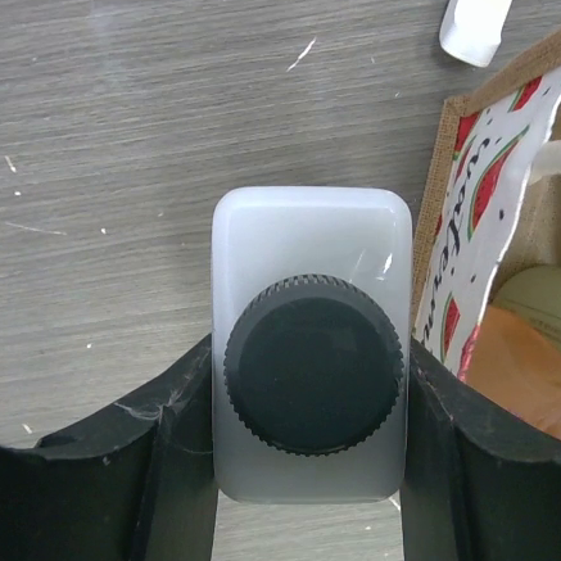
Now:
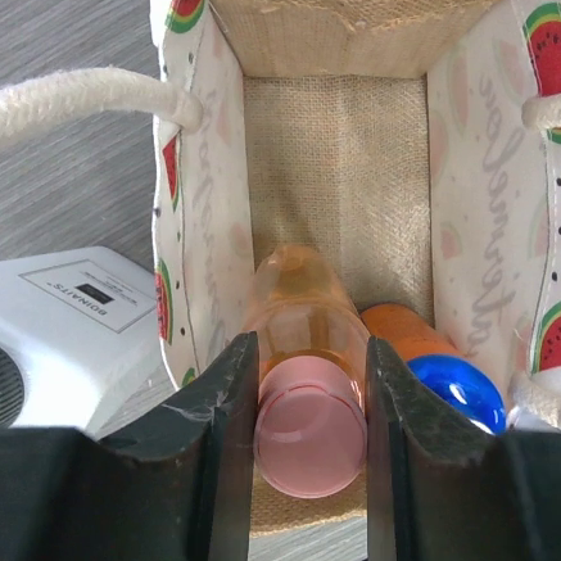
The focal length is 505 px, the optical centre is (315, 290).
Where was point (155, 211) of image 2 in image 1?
moved
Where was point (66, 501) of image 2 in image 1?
on the gripper
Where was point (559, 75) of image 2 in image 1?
out of view
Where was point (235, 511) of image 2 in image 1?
on the gripper
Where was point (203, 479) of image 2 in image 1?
on the gripper
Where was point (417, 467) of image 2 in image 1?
on the gripper
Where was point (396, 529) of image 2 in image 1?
on the gripper
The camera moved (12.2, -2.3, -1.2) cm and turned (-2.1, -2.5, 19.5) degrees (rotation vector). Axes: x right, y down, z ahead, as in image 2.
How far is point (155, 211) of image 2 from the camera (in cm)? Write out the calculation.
In image 1: it moved, so can't triangulate
Estimated depth ≈ 16.8 cm
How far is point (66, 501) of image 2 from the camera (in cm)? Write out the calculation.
In image 1: it moves with the camera, so can't triangulate
Estimated depth ≈ 4.0 cm
